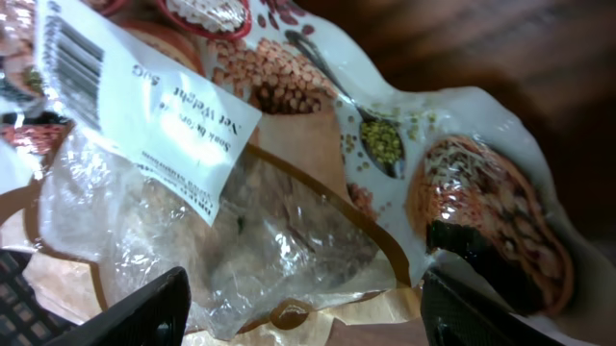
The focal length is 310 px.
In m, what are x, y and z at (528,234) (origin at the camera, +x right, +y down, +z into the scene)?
(0.050, 0.014, 0.069)

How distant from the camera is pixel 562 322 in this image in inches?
2.99

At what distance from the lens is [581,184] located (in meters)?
0.061

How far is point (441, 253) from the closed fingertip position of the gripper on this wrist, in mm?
41

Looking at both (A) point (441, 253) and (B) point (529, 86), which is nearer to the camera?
(B) point (529, 86)

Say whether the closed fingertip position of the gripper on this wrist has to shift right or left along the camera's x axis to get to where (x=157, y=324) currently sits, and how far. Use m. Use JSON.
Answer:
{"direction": "left", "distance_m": 0.036}

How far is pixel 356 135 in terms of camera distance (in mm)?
83

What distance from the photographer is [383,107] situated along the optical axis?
7.7cm

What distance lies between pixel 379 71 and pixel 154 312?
7.9 centimetres

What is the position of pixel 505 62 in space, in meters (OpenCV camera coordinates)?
(0.038, -0.021, 0.059)

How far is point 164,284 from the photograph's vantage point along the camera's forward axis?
8.0 cm

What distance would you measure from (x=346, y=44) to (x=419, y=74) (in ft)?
0.061

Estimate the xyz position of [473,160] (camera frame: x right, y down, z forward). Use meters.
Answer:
(0.037, -0.002, 0.069)

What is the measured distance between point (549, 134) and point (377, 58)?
0.127 feet

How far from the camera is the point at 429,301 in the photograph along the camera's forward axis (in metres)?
0.091

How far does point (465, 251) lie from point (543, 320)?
0.98 inches

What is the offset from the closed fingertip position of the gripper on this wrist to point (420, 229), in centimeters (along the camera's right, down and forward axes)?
(3.1, -1.9, -1.0)

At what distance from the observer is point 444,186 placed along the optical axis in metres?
0.076

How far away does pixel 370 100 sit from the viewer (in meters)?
0.078

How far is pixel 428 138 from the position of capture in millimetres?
73

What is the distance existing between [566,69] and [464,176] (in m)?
0.027

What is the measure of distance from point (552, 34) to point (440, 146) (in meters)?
0.028
